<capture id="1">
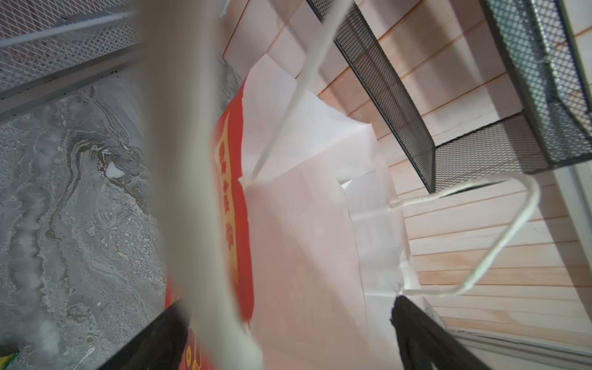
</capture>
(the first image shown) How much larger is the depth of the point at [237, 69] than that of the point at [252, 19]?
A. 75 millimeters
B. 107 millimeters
A
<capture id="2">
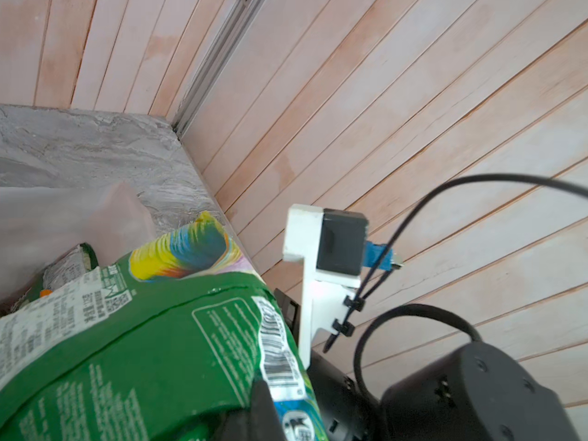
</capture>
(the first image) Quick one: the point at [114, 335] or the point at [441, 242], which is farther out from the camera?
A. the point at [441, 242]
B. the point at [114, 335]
A
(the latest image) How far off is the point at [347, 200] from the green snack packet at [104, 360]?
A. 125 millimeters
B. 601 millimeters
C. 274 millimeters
B
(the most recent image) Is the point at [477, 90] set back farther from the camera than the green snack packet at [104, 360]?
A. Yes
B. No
A
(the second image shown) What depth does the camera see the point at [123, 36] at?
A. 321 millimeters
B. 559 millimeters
B
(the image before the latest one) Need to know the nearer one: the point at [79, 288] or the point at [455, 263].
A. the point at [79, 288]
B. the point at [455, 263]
A
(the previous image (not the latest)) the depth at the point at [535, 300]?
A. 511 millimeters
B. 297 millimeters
A
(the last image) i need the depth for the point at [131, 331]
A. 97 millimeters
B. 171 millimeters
A
